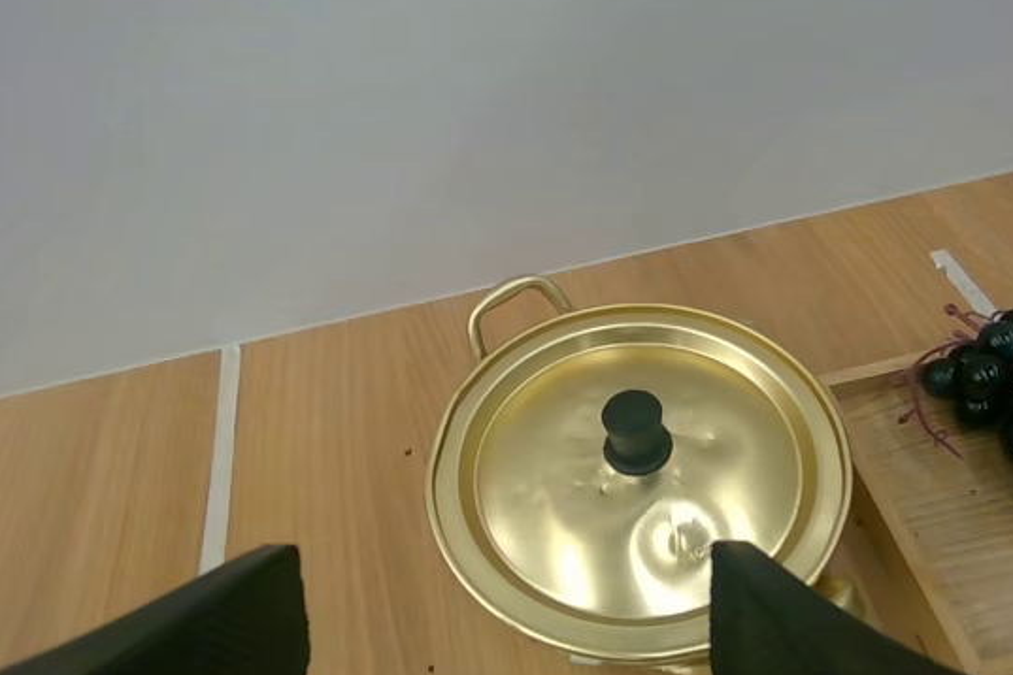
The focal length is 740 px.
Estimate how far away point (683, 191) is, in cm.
45.9
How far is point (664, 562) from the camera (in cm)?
27.1
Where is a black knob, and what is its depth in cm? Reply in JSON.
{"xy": [632, 417], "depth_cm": 28.0}
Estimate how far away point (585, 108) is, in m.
0.40
